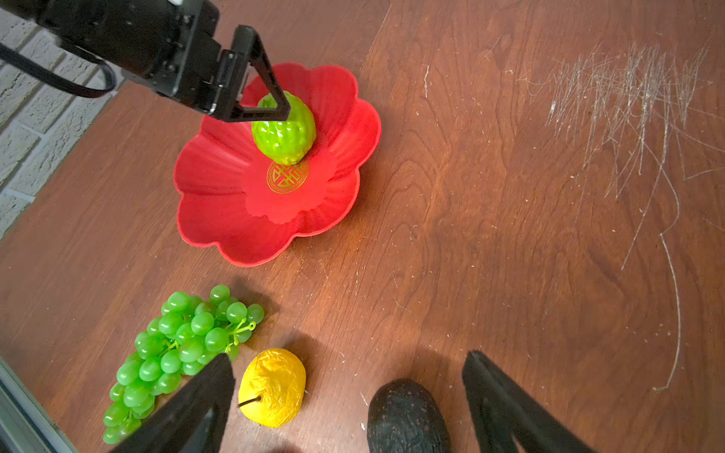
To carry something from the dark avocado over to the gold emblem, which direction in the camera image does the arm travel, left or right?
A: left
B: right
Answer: A: left
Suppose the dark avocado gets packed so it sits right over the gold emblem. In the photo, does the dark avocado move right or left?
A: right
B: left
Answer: B: left
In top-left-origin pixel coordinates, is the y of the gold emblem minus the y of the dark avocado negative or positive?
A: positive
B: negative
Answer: B: negative
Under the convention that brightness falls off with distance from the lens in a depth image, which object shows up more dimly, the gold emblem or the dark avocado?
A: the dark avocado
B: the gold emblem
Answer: B: the gold emblem
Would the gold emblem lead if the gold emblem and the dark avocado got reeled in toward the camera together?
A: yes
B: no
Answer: B: no
